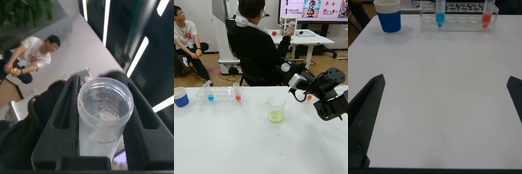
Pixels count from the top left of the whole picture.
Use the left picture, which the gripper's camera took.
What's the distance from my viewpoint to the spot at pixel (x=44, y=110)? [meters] It's 0.702 m away.
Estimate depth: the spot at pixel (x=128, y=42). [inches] It's 165.4 in away.
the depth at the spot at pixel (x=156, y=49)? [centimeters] That's 390.1 cm.
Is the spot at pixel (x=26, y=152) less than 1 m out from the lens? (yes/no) Yes
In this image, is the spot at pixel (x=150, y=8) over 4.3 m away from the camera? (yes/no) No
